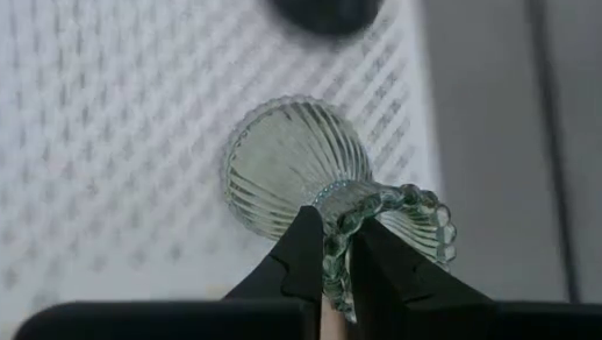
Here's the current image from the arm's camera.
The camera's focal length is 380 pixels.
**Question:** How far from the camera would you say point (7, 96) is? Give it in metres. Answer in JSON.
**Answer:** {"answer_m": 0.15}

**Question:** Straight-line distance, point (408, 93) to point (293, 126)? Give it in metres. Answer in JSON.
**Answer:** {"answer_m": 0.10}

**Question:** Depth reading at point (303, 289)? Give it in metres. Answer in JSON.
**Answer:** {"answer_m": 0.06}

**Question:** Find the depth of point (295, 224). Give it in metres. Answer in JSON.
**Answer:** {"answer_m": 0.09}

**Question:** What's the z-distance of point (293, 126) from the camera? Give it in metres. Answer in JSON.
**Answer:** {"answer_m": 0.14}

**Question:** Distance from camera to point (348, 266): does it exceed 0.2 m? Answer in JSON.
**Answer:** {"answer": false}

